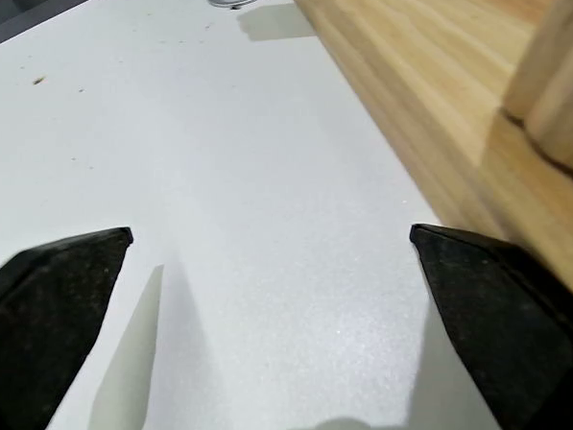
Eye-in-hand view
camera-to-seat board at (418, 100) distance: 104 mm
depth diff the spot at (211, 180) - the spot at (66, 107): -72 mm
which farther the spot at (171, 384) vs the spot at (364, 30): the spot at (364, 30)
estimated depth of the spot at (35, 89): 250 mm
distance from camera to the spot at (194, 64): 219 mm
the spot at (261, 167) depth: 147 mm
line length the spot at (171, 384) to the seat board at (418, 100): 131 mm
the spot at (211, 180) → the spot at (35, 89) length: 220 mm
